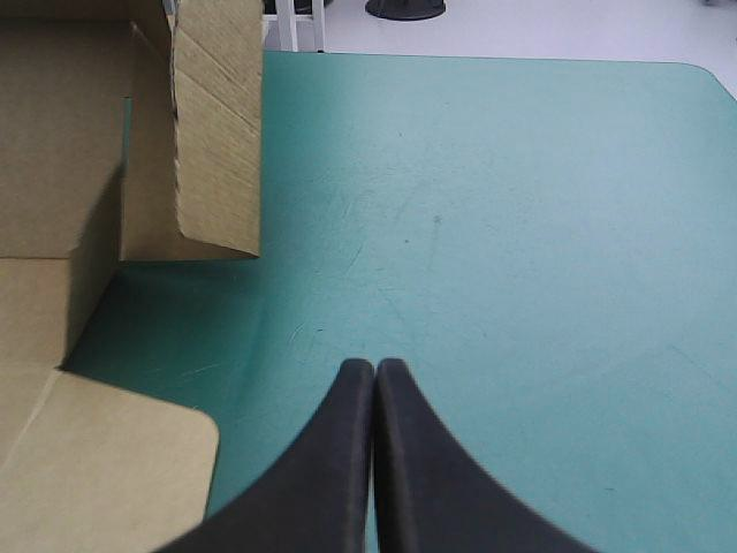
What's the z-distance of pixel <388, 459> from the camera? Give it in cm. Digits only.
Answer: 8.6
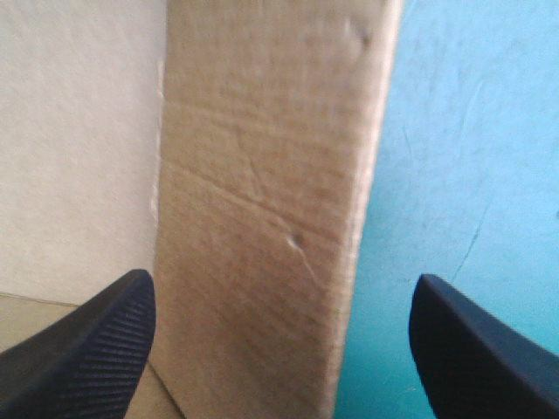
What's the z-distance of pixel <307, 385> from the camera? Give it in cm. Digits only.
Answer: 10.3
